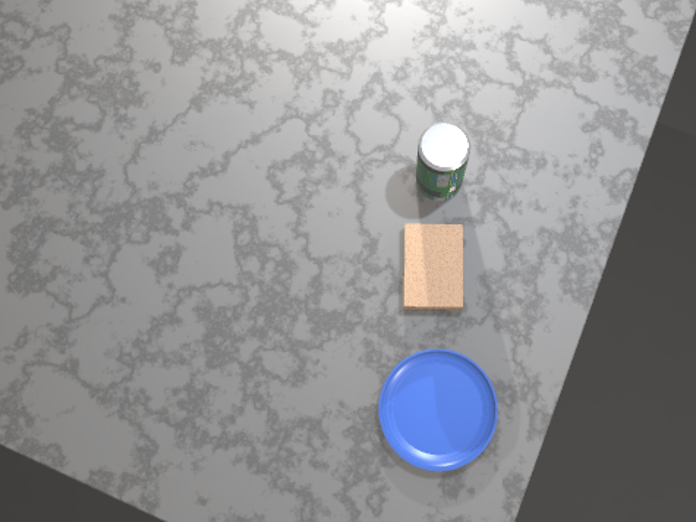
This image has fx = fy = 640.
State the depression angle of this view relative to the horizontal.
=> 76°
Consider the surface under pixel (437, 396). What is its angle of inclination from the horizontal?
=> 0°
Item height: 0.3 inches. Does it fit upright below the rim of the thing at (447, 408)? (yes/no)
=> yes
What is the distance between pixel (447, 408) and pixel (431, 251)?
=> 8.2 inches
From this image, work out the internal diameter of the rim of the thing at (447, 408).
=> 5.8 inches
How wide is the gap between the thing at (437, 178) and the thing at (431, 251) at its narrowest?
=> 1.5 inches
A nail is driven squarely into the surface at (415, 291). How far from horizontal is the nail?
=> 90°
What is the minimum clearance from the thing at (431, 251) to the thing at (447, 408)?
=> 2.1 inches
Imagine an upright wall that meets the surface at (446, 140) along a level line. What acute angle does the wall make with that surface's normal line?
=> 0°
